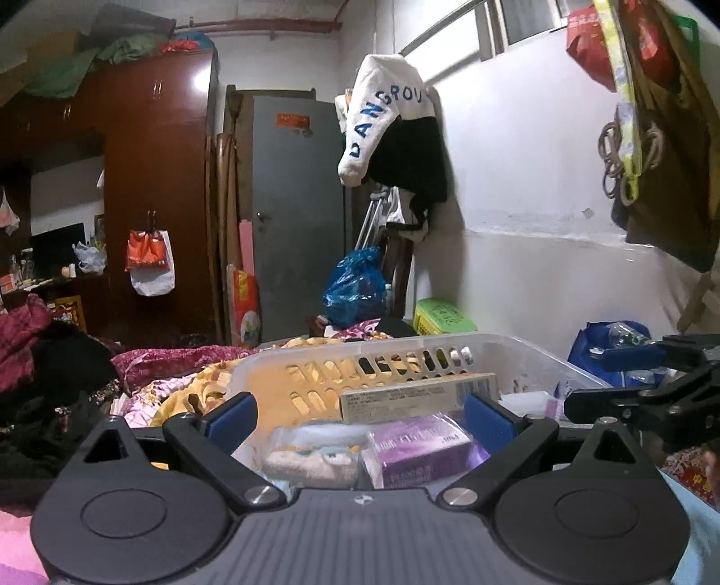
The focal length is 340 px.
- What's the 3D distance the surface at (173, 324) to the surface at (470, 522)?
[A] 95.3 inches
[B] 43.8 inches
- A
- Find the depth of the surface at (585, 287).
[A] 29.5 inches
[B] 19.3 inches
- A
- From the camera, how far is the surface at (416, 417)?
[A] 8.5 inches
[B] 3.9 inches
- A
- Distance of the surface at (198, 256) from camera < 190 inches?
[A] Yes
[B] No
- A
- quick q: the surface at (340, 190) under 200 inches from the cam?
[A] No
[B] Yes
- B
